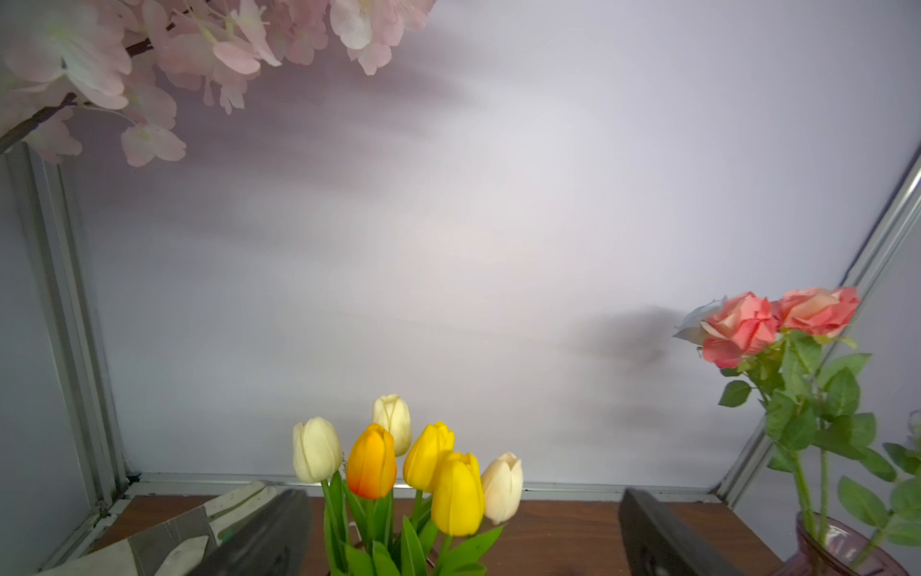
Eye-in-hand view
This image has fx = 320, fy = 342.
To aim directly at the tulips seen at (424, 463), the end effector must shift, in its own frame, down.
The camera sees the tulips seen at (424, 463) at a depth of 21 cm.
